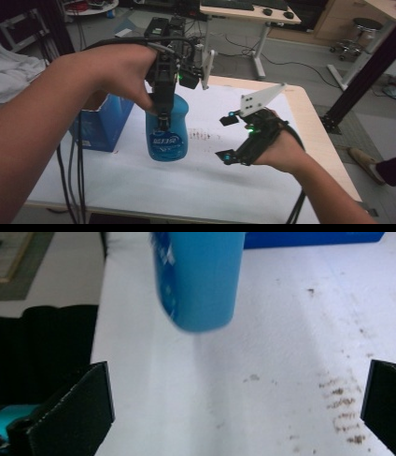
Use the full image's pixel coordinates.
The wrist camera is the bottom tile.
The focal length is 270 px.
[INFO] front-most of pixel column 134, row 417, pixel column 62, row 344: pixel column 134, row 417
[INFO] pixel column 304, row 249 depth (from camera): 36.7 centimetres
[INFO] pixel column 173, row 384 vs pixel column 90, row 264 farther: pixel column 90, row 264
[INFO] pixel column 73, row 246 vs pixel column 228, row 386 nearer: pixel column 228, row 386
